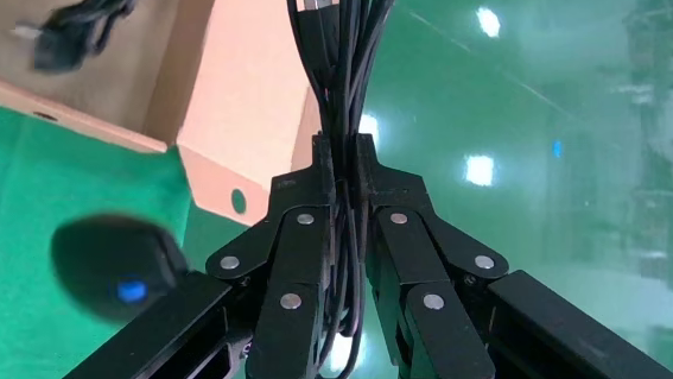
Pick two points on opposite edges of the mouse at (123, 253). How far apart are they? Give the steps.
True size ≈ 9.0 cm
Endpoints: (66, 292), (162, 228)
Size in pixels = √((162 − 66)² + (292 − 228)²) = 115 px
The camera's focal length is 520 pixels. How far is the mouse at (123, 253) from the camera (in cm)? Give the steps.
Distance = focal length × true size ÷ size in pixels = 520 × 9.0 ÷ 115 = 40.7 cm
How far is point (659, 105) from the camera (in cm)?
352.3
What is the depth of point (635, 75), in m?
3.27
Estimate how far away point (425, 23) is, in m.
1.80
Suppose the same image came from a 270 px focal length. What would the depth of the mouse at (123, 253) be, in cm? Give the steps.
Distance = focal length × true size ÷ size in pixels = 270 × 9.0 ÷ 115 = 21.1 cm
